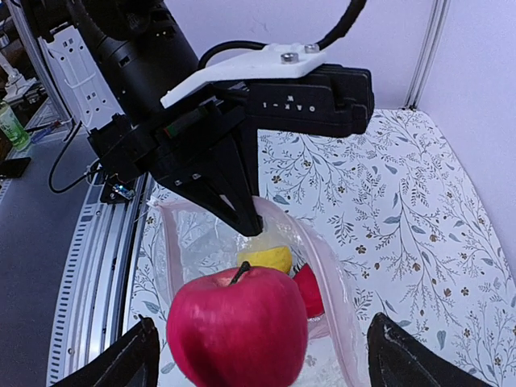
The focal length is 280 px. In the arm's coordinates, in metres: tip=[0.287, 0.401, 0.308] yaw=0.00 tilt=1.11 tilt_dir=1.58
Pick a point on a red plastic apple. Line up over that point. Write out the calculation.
Red plastic apple: at (237, 330)
Spot straight below the gripper: (263, 335)
Gap right in the image: about -0.010 m
Gap up in the image: about 0.002 m
Image right, in the arm's axes = (cos(yaw), sin(yaw)) = (cos(0.00), sin(0.00)) = (1.000, 0.000)
Image up, in the arm's axes = (-sin(yaw), cos(yaw)) = (0.000, 1.000)
Move = gap right * image right + gap up * image up = -0.010 * (1.000, 0.000) + 0.002 * (0.000, 1.000) = (-0.010, 0.002) m
New position = tip + move = (0.287, 0.401) + (-0.010, 0.002) = (0.277, 0.403) m
Length of the move = sqrt((-0.010)^2 + 0.002^2) = 0.010 m
Lined up before the move (within 0.02 m)? 0.010 < 0.02, so yes
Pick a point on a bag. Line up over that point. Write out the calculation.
Bag: at (196, 245)
Spot straight below the gripper: (263, 335)
Gap right in the image: about -0.112 m
Gap up in the image: about 0.190 m
Image right, in the arm's axes = (cos(yaw), sin(yaw)) = (cos(0.00), sin(0.00)) = (1.000, 0.000)
Image up, in the arm's axes = (-sin(yaw), cos(yaw)) = (0.000, 1.000)
Move = gap right * image right + gap up * image up = -0.112 * (1.000, 0.000) + 0.190 * (0.000, 1.000) = (-0.112, 0.190) m
New position = tip + move = (0.287, 0.401) + (-0.112, 0.190) = (0.175, 0.591) m
Length of the move = sqrt((-0.112)^2 + 0.190^2) = 0.221 m
Lined up before the move (within 0.02 m)? 0.221 >= 0.02, so no
